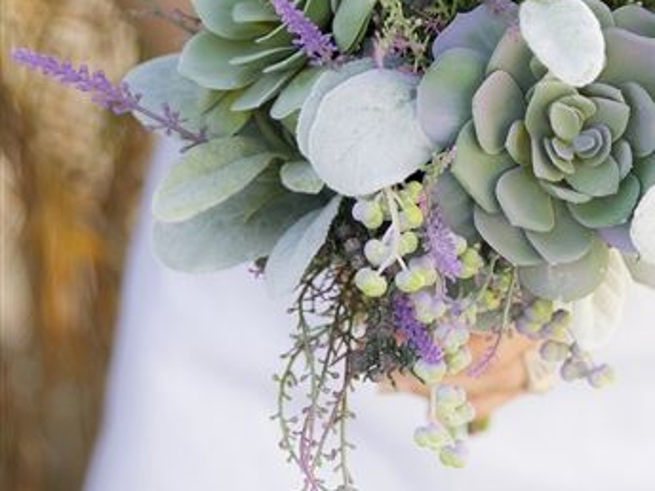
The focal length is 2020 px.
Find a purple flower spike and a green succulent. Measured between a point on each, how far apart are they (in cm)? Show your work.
Purple flower spike: at (109, 94), depth ≈ 96.1 cm
Green succulent: at (551, 139), depth ≈ 91.5 cm
Offset in the image plane ≈ 21.0 cm
Depth offset = 96.1 - 91.5 = 4.6 cm
Total distance = sqrt(offset in the image plane^2 + depth offset^2) = sqrt(21.0^2 + 4.6^2) = 21.5 cm
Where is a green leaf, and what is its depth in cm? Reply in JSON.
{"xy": [231, 229], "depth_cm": 102.3}
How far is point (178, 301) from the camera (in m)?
1.314
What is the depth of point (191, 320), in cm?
131.0
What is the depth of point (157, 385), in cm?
131.7
